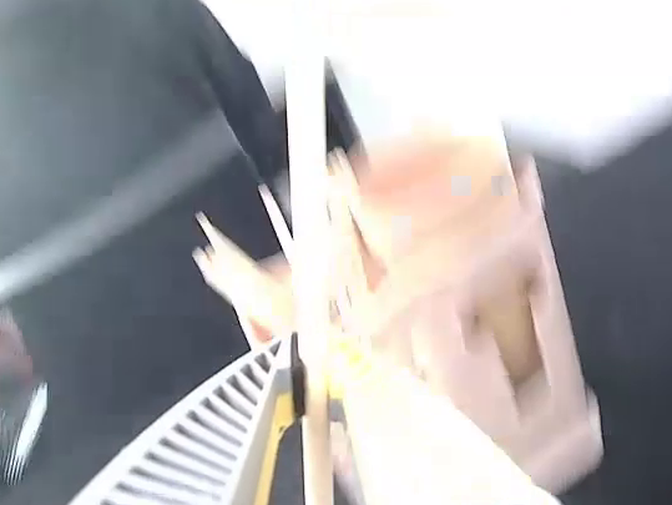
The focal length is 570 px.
depth reading for the surface at (464, 287) ... 25.2 centimetres
spatial distance the surface at (393, 490) to the surface at (132, 380) ... 50.9 centimetres
farther target (the surface at (630, 504), the surface at (393, 490)) ... the surface at (630, 504)
depth to the surface at (359, 301) ... 24.2 centimetres
the surface at (180, 365) distance to camera ... 54.8 centimetres
